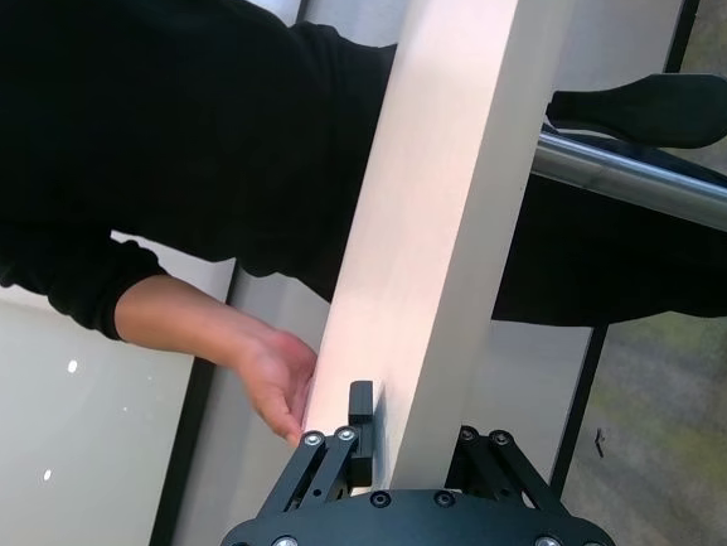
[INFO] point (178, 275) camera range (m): 1.2
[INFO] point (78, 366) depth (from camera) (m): 1.2
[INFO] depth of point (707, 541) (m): 0.9
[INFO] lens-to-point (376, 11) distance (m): 1.2
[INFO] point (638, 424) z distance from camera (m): 1.1
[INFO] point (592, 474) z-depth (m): 1.2
